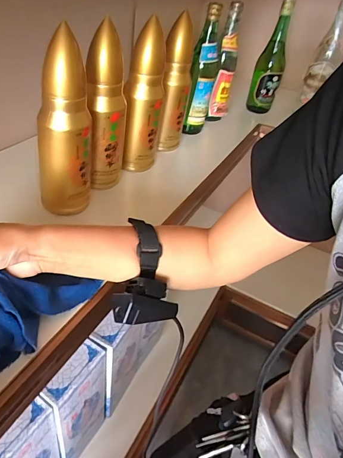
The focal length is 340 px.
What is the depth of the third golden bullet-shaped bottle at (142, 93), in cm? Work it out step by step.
Edges: (152, 15), (144, 171)
Physical size ≈ 26.3 cm
Size in pixels = sqrt((152 - 144)^2 + (171 - 15)^2) = 156 px
Depth = focal length * physical size / size in pixels = 340 * 26.3 / 156 = 57.3 cm
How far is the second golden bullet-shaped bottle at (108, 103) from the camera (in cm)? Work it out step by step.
Edges: (101, 21), (111, 187)
Physical size ≈ 25.7 cm
Size in pixels = sqrt((111 - 101)^2 + (187 - 21)^2) = 166 px
Depth = focal length * physical size / size in pixels = 340 * 25.7 / 166 = 52.6 cm
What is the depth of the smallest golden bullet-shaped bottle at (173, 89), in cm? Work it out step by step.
Edges: (182, 11), (171, 151)
Physical size ≈ 26.8 cm
Size in pixels = sqrt((182 - 171)^2 + (151 - 11)^2) = 140 px
Depth = focal length * physical size / size in pixels = 340 * 26.8 / 140 = 65.1 cm
